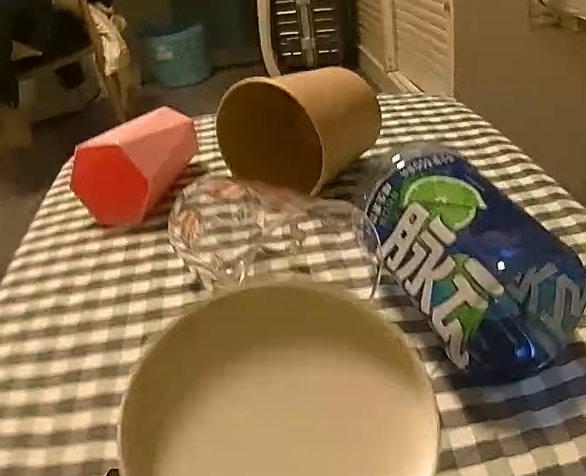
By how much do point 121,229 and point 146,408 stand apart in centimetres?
28.4

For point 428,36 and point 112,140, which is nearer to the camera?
point 112,140

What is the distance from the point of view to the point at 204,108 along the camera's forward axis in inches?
83.72

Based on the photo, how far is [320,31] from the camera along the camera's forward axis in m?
2.21

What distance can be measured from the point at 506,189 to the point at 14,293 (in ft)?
1.10

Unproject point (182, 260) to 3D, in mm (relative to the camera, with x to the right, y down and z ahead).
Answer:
(-64, 12, 302)

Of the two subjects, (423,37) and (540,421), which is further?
(423,37)

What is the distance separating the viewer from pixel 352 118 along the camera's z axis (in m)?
0.34

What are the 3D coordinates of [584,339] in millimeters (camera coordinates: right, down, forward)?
(139, 41, 219)

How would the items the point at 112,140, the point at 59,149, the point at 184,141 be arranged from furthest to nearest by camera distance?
the point at 59,149 > the point at 184,141 > the point at 112,140

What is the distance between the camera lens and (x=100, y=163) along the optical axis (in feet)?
1.10

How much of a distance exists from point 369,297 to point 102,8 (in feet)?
6.07

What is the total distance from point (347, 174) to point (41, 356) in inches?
9.39

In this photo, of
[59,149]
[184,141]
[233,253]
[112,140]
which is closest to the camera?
[233,253]

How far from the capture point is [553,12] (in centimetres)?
111.8

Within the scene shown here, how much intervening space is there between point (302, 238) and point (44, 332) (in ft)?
0.52

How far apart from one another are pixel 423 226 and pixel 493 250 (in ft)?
0.12

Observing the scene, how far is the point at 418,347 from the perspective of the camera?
230 mm

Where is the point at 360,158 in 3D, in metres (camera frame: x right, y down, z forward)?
(0.051, -0.062, 0.398)

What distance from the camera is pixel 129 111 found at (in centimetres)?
223.6

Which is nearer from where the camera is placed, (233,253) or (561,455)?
(561,455)

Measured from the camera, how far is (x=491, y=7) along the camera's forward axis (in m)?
1.11

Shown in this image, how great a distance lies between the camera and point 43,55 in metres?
1.57
